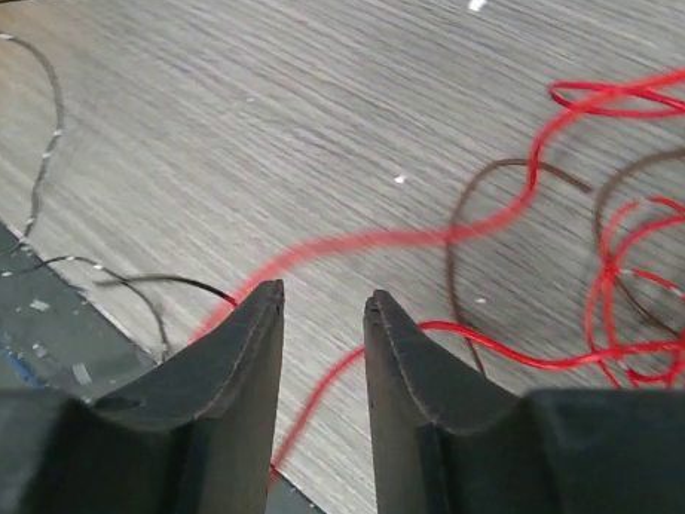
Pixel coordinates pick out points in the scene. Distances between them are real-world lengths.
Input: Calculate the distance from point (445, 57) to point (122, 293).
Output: 0.18 metres
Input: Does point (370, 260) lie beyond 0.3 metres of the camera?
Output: no
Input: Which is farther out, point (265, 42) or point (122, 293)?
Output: point (122, 293)
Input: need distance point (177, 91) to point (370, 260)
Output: 0.11 metres
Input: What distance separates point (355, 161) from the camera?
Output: 0.21 metres
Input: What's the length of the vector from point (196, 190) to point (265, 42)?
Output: 0.07 metres
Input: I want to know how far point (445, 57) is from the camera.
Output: 0.19 metres
